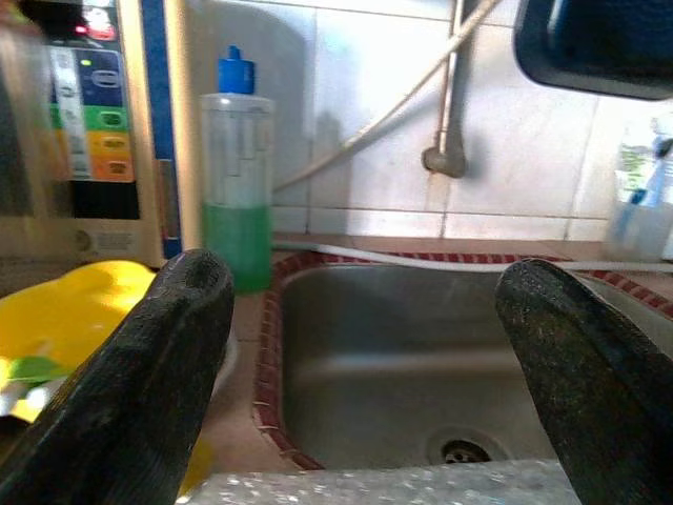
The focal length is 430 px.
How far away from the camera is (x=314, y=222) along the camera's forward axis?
0.568 meters

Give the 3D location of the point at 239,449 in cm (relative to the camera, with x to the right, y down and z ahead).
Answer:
(-5.1, 10.2, 21.6)

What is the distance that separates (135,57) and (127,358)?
326 mm

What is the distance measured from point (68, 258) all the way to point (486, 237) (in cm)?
50.6

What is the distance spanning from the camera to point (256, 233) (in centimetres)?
37.5

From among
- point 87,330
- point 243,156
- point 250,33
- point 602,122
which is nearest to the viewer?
point 87,330

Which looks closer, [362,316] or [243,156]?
[243,156]

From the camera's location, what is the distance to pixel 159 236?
1.204ft

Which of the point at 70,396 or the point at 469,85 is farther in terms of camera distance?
the point at 469,85

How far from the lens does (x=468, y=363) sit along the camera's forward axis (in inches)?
21.56

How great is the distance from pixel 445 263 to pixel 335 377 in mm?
190

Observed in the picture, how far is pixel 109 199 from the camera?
35.0 cm

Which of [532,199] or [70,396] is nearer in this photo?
[70,396]

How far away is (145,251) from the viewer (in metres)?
0.370

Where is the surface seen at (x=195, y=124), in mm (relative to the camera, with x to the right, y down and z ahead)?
(-117, -103, 341)

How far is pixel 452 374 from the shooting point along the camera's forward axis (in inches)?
21.19

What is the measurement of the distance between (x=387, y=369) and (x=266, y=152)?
0.314 meters

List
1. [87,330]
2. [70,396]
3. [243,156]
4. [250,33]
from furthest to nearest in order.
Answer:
[250,33]
[243,156]
[87,330]
[70,396]

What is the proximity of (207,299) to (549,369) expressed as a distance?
6.7 cm

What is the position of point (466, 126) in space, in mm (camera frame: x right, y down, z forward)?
(166, -163, 552)

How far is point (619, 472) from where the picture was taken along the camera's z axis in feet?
0.210

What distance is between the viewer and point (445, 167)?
500mm
